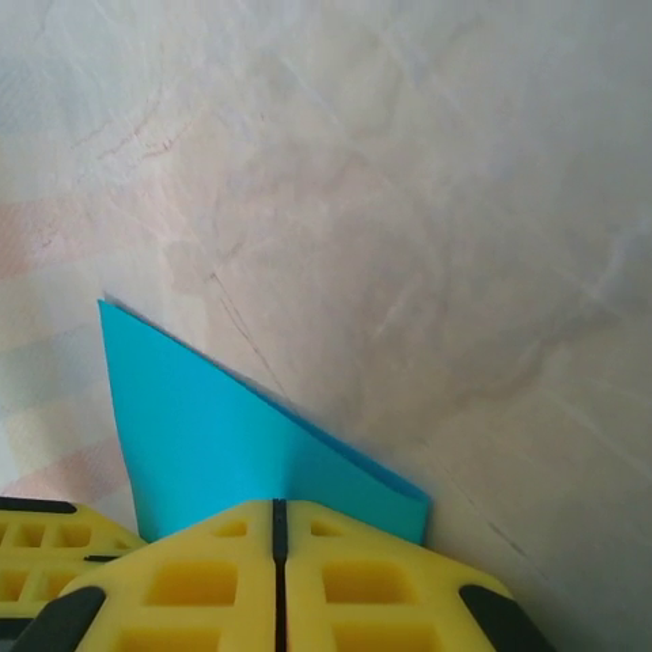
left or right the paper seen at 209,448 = left
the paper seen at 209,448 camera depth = 112 millimeters
